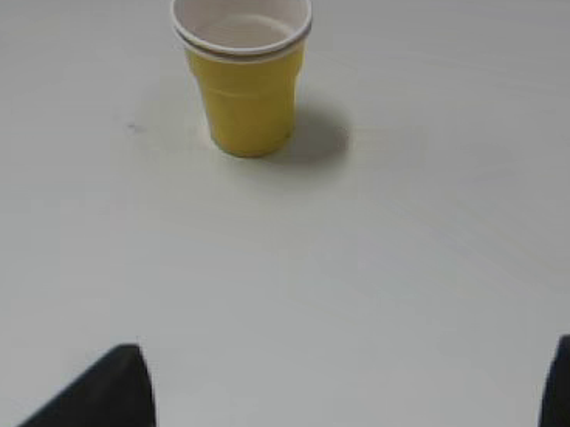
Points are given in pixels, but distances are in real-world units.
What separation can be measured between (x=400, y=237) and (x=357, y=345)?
0.070 meters

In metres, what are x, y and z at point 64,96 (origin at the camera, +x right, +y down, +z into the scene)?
(-0.128, -0.068, 0.467)

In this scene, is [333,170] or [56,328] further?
[333,170]

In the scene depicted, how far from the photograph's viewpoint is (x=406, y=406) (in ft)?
1.086

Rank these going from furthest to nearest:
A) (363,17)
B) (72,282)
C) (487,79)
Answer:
1. (363,17)
2. (487,79)
3. (72,282)

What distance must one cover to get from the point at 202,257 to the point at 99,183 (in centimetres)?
7.7

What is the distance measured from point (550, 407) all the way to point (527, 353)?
0.814 ft

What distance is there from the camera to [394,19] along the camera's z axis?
0.516 metres

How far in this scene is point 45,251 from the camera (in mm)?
392

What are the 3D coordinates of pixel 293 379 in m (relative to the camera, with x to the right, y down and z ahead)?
(0.004, 0.075, 0.341)

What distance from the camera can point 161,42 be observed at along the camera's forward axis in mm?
499

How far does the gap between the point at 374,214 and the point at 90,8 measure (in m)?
0.249

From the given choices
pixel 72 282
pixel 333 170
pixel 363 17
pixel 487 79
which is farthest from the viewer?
pixel 363 17

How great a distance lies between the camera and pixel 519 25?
51.1 centimetres

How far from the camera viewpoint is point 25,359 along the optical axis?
1.156 feet

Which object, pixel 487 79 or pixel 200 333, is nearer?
pixel 200 333

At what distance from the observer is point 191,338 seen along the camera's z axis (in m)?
0.357

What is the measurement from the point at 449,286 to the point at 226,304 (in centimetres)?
11.0

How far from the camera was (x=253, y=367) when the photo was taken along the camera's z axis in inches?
13.62

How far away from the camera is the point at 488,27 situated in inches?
20.06

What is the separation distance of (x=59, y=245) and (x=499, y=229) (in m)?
0.226

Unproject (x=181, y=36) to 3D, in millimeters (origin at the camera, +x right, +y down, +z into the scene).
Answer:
(-49, -85, 378)
